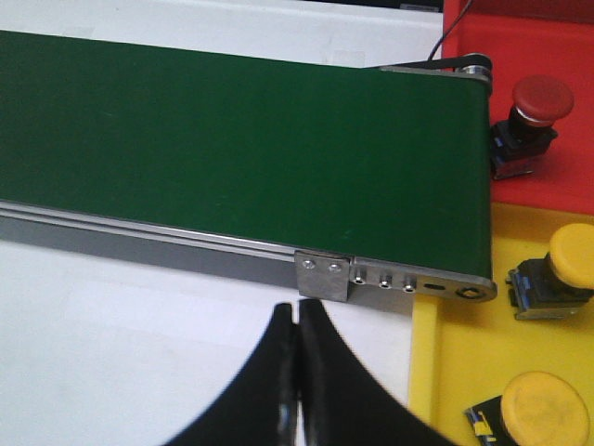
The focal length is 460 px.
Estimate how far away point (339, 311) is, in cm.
31.9
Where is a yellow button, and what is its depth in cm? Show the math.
Pixel: (543, 409)
Edges: (501, 408), (586, 408)
Apparent size = 586 - 501 = 85 px
Physical size ≈ 3.8 cm
Distance from the camera = focal length · physical size / apparent size = 460 · 3.8 / 85 = 20.6 cm
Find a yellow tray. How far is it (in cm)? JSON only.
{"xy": [471, 347], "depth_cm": 30.0}
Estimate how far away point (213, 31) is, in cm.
47.4
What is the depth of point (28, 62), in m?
0.356
